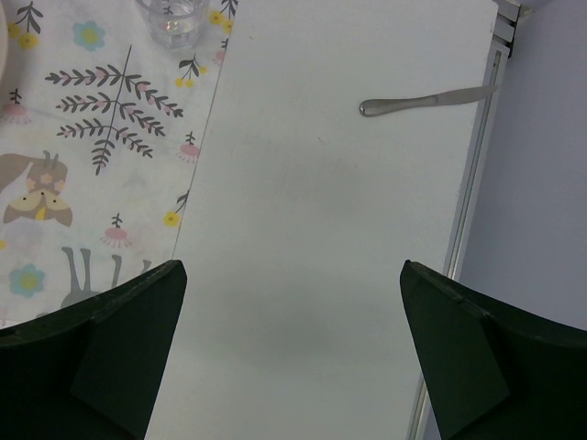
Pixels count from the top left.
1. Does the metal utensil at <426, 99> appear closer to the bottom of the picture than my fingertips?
no
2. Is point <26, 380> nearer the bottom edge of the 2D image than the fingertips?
yes
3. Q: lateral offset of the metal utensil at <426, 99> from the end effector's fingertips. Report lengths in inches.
6.0 in to the right
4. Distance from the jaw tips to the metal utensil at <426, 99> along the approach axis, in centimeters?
~28.6 cm
